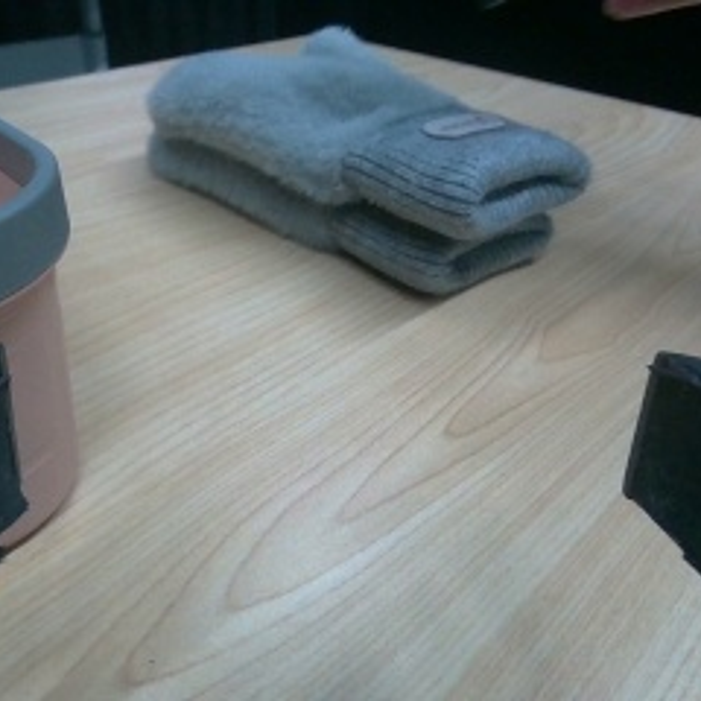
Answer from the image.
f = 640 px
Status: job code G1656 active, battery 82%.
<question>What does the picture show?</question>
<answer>A pair of fuzzy grey mittens lies stacked on a light wooden table, with part of a pink container with a grey rim at the left and dark gripper tips at the edges.</answer>
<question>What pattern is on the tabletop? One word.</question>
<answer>Woodgrain</answer>
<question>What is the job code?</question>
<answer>The job code is G1656.</answer>
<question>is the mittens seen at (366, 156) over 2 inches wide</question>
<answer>yes</answer>
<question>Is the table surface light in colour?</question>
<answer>Yes, the table surface is light in colour.</answer>
